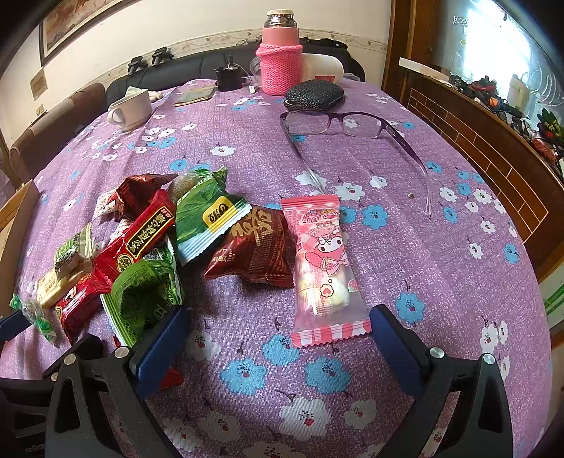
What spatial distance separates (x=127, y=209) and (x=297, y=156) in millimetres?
161

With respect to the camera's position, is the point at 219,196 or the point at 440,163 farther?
the point at 440,163

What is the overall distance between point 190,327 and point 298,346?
6.0 centimetres

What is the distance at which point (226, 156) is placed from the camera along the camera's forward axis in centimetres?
20.7

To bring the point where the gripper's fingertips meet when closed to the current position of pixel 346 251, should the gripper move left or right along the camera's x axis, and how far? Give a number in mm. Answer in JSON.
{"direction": "right", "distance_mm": 44}

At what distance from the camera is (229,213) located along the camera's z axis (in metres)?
0.116

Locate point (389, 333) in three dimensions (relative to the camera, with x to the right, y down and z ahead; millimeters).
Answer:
(49, 41, 82)

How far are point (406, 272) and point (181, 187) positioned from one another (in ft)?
0.574

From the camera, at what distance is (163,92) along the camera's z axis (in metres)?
0.440

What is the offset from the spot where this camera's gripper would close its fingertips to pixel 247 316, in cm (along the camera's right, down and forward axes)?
(-1.8, 0.4, -1.6)

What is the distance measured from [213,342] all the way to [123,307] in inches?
2.04

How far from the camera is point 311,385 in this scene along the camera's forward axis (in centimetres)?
8.9

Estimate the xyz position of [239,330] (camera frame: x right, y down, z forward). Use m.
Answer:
(-0.021, 0.047, 0.108)

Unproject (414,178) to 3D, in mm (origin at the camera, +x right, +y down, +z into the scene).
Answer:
(145, -68, 190)

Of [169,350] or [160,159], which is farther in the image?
[160,159]

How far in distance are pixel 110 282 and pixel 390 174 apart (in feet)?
0.828

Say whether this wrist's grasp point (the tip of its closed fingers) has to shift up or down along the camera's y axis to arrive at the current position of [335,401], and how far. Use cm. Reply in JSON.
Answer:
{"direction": "down", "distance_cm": 4.1}

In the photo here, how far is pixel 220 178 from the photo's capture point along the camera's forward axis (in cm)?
13.4

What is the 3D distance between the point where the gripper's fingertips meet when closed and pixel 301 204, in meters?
0.067

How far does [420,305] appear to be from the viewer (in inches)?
4.38

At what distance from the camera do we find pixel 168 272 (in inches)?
4.00

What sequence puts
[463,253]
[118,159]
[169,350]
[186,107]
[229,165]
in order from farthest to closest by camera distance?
[186,107] → [118,159] → [229,165] → [463,253] → [169,350]

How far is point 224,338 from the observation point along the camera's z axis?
105mm

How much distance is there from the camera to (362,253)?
0.449 feet

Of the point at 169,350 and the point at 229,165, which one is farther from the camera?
the point at 229,165

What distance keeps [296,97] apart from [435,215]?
234 mm

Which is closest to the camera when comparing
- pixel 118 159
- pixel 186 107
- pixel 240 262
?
pixel 240 262
